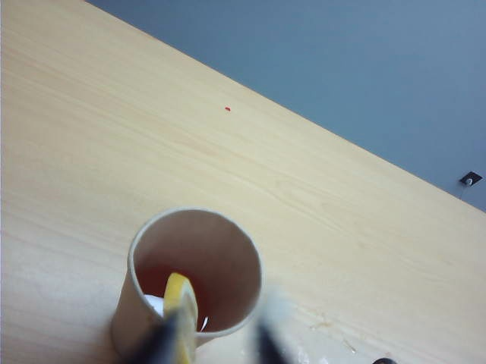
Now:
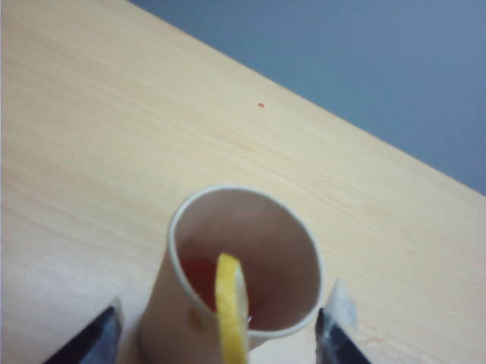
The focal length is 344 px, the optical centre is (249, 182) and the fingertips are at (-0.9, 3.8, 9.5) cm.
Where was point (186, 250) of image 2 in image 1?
[150, 261]
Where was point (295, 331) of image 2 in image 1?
[235, 330]
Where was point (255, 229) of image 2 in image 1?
[210, 241]
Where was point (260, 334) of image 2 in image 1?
[206, 334]
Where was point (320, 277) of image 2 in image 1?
[260, 283]
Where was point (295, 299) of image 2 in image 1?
[240, 300]
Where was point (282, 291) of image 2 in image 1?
[232, 292]
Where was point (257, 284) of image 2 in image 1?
[213, 286]
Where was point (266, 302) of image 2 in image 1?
[219, 301]
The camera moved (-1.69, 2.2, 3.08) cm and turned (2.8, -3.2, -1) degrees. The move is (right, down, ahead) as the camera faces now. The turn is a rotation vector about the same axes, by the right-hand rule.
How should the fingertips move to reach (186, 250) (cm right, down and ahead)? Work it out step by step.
Same point in image 1: (150, 261)
Lens distortion: small
With the camera's turn undone = (150, 261) rotated by (-2.8, 3.2, 1) degrees = (168, 276)
Parallax in y = 276 - 250 = 26 px
Pixels from centre = 276 - 182 = 94 px
Depth = (focal length * move down - pixels from centre * move ahead) / parallax = (344 * 2.2 - 94 * 3.08) / 26 = (756.8 - 289.52) / 26 = 467.28 / 26 = 18.0 cm
Right of the camera = (x - centre x) * depth / focal length = (186 - 249) * 18.0 / 344 = -3.3 cm
Down from the camera = (y - centre y) * depth / focal length = (250 - 182) * 18.0 / 344 = 3.6 cm
From the fingertips = (right, down, depth) - fingertips = (-3.3, 3.6, 18.0) - (-0.9, 3.8, 9.5) = (-2.4, -0.2, 8.5) cm
Between the fingers? no
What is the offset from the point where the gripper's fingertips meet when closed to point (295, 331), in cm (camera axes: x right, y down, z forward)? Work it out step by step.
Same point in image 1: (235, 330)
Lens distortion: small
With the camera's turn undone = (235, 330) rotated by (-2.8, 3.2, 1) degrees = (251, 350)
Parallax in x = 251 - 295 = -44 px
Pixels from centre = 251 - 249 = 2 px
Depth = (focal length * move right - pixels from centre * move ahead) / parallax = (344 * (-1.69) - 2 * 3.08) / (-44) = (-581.36 - 6.16) / (-44) = -587.52 / (-44) = 13.4 cm
Right of the camera = (x - centre x) * depth / focal length = (295 - 249) * 13.4 / 344 = 1.8 cm
Down from the camera = (y - centre y) * depth / focal length = (331 - 182) * 13.4 / 344 = 5.8 cm
From the fingertips = (right, down, depth) - fingertips = (1.8, 5.8, 13.4) - (-0.9, 3.8, 9.5) = (2.7, 2.0, 3.9) cm
Between the fingers? no
